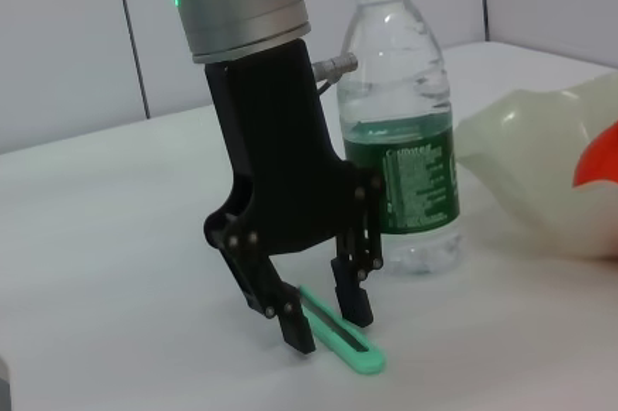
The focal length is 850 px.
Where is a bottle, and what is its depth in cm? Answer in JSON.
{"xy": [393, 99], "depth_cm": 45.0}
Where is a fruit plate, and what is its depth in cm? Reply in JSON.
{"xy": [525, 144], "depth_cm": 56.5}
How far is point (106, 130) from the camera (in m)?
0.907
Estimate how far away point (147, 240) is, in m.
0.601
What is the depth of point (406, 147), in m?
0.454
